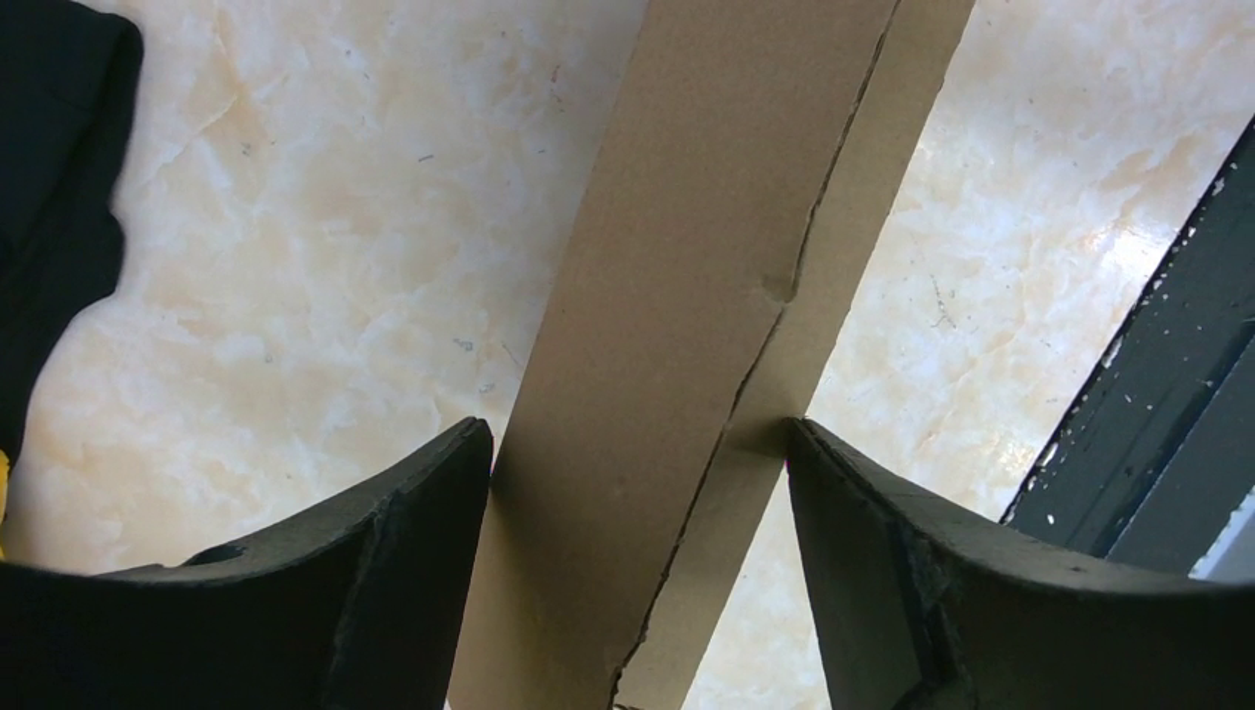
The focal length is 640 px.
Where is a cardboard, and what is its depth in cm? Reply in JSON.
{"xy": [777, 92], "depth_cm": 10.8}
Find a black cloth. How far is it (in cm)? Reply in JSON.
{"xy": [71, 48], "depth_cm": 27.4}
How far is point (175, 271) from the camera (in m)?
0.308
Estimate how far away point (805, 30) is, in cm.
10.4
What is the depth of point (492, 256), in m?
0.314
